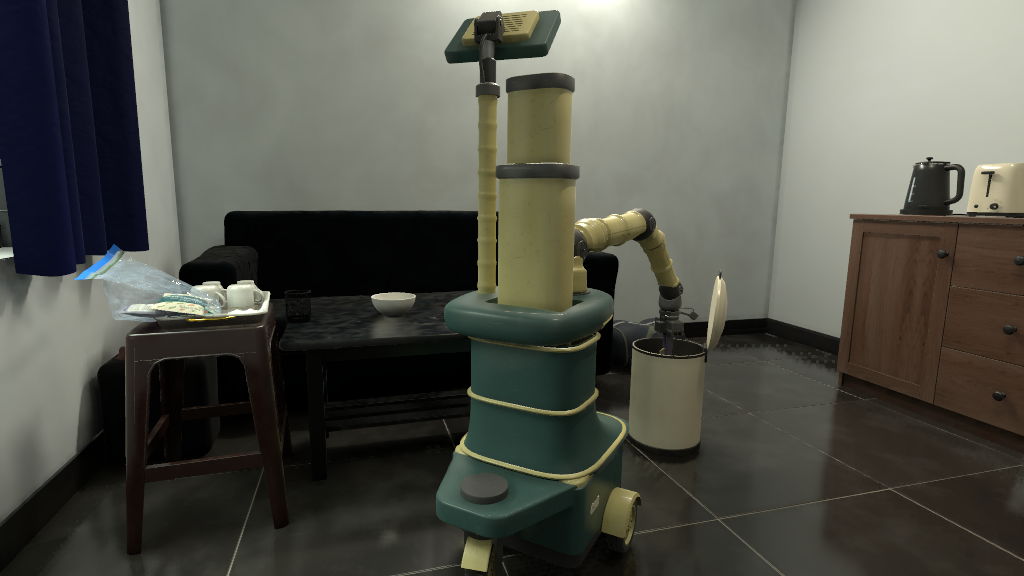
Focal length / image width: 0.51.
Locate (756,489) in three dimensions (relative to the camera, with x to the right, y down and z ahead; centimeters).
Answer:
(72.4, 59.6, 159.1)

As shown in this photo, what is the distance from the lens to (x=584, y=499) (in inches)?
44.80

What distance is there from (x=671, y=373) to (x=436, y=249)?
52.42 inches

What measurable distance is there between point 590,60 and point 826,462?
2253 mm

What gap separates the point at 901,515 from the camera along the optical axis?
1469 mm

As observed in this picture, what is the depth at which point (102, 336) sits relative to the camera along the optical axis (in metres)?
1.732

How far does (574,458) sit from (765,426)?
1232 millimetres

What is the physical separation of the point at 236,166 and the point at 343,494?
1.747 metres

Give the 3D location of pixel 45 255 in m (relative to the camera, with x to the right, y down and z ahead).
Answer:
(-1.099, -0.077, 1.267)

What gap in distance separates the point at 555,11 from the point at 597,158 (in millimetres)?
1754

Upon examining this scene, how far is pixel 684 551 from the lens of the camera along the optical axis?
1.303 metres

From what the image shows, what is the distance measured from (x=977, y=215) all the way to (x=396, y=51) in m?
2.555

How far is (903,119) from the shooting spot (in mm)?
2644

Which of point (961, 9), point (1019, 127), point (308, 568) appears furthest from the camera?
point (961, 9)

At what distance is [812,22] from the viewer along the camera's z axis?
3.143 meters

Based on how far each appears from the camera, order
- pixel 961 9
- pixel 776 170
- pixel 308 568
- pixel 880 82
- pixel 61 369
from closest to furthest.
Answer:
pixel 308 568
pixel 61 369
pixel 961 9
pixel 880 82
pixel 776 170

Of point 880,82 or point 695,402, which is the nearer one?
point 695,402

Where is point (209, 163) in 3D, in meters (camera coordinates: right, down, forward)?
(-1.413, -0.581, 2.511)

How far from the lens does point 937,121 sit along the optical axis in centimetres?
249.2

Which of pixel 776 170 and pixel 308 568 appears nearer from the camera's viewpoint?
pixel 308 568

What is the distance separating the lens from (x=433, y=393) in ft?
6.413

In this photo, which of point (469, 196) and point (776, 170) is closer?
point (469, 196)

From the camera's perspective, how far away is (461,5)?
271.6 cm
